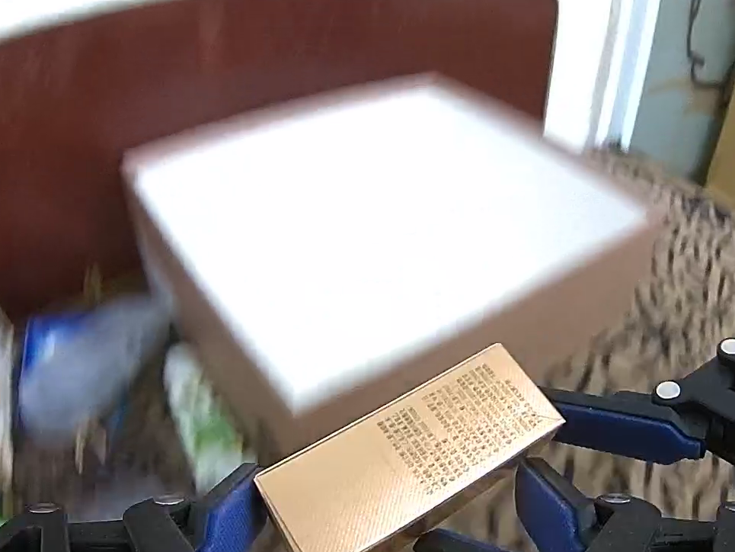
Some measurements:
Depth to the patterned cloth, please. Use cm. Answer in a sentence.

The camera is 51.3cm from the patterned cloth.

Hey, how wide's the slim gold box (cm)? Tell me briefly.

3.0cm, roughly.

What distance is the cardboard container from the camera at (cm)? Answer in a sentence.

I'd estimate 30.7cm.

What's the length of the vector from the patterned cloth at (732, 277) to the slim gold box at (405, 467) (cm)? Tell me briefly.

Approximately 53.2cm.

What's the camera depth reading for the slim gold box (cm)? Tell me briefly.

Roughly 12.6cm from the viewpoint.

